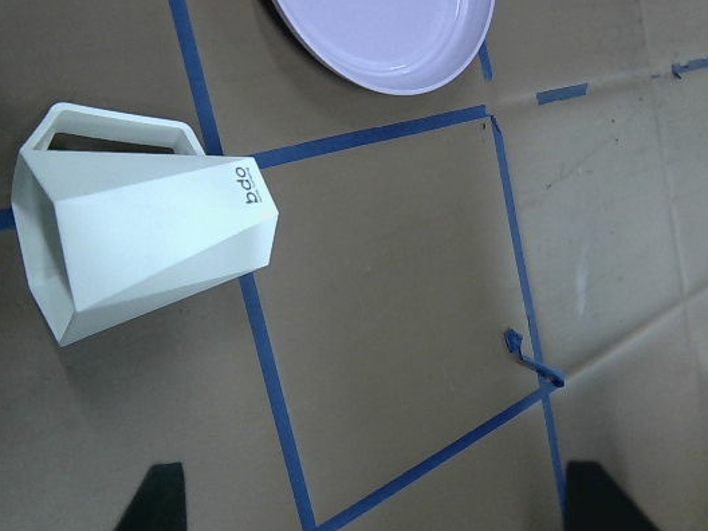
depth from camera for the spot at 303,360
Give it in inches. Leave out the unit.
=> 15.7
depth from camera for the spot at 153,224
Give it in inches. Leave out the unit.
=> 10.5
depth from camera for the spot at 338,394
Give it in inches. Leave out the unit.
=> 16.3
